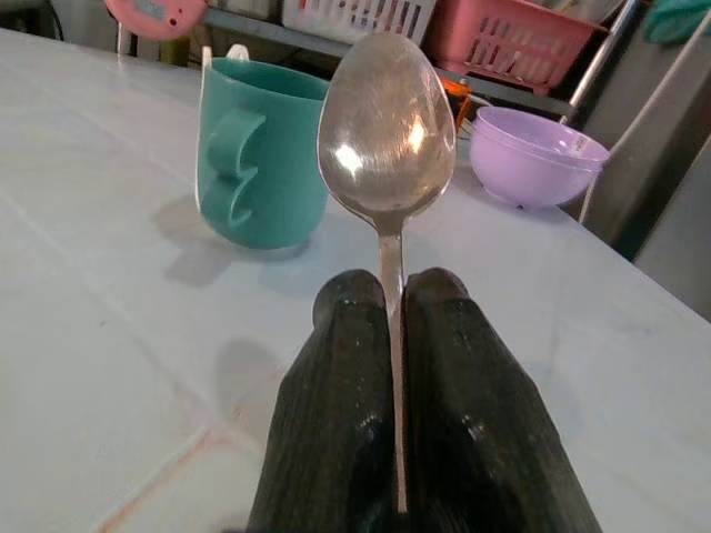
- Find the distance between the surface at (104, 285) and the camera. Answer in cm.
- 20.7 cm
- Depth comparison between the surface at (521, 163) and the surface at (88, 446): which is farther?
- The surface at (521, 163)
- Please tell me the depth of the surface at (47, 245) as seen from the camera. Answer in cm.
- 22.0 cm
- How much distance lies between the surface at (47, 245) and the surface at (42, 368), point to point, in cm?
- 8.4 cm
